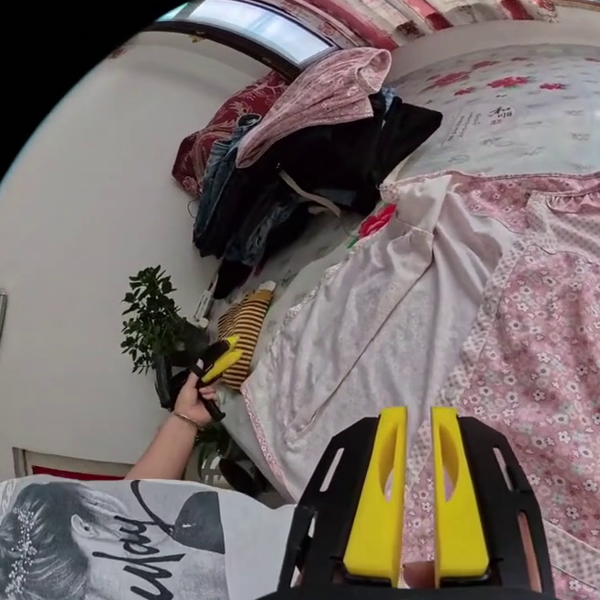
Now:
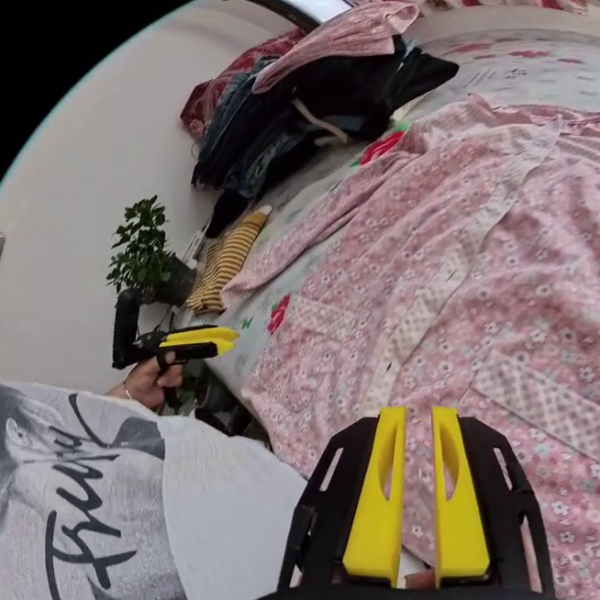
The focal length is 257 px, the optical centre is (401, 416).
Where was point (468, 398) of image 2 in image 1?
hidden
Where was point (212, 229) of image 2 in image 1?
[219, 291]
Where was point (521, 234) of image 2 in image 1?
[520, 367]
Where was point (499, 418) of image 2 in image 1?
hidden
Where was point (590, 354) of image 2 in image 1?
[576, 497]
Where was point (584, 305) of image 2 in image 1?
[575, 456]
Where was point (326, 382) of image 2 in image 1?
hidden
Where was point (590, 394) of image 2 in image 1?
[572, 528]
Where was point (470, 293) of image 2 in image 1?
hidden
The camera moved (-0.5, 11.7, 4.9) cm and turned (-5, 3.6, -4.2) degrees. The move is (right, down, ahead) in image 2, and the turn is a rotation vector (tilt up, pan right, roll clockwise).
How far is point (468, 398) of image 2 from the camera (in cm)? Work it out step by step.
In image 1: hidden, so can't triangulate
Depth by eye ≈ 21.7 cm
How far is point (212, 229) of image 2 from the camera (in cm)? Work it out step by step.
In image 1: (219, 291)
Lens distortion: too large to triangulate
Depth by eye ≈ 78.3 cm
